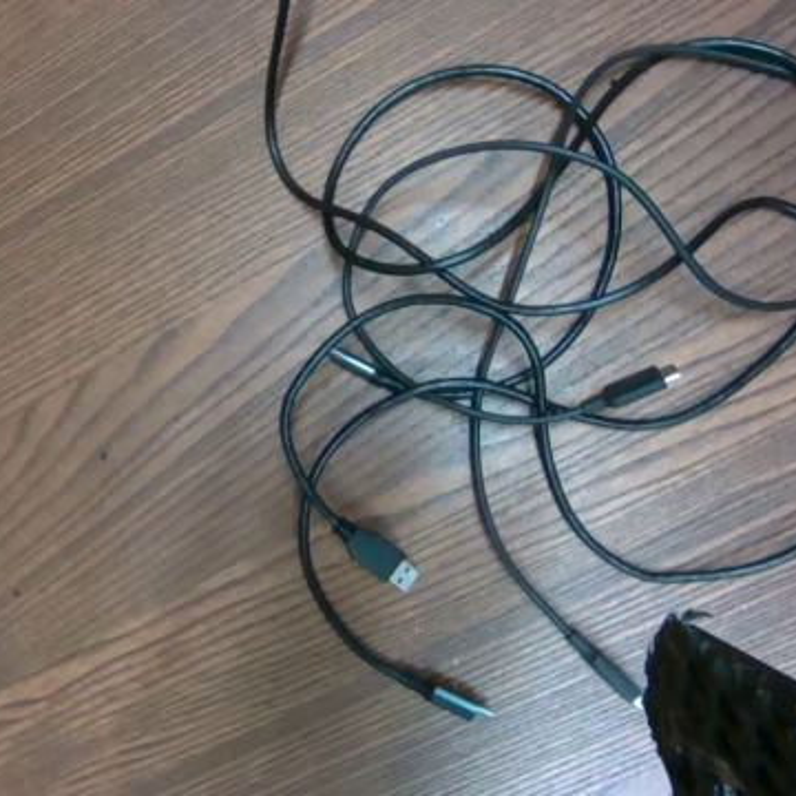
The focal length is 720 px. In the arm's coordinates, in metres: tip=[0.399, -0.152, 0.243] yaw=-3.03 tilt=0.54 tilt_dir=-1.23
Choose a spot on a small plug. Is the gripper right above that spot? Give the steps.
Small plug: pixel (379, 553)
Where the gripper would land: (377, 504)
Gap right in the image ≈ 0.002 m
Gap up in the image ≈ -0.021 m
Image right, in the arm's axes = (cos(yaw), sin(yaw)) = (cos(-3.03), sin(-3.03)) = (-0.994, -0.111)
Image up, in the arm's axes = (-sin(yaw), cos(yaw)) = (0.111, -0.994)
Move = gap right × image right + gap up × image up = 0.002 × (-0.994, -0.111) + (-0.021) × (0.111, -0.994) = (-0.004, 0.021) m
Target = tip + move = (0.399, -0.152) + (-0.004, 0.021) = (0.395, -0.131) m
Distance to move = √((-0.004)² + 0.021²) = 0.021 m
Lined up (within 0.02 m)? 0.021 ≥ 0.02, so no
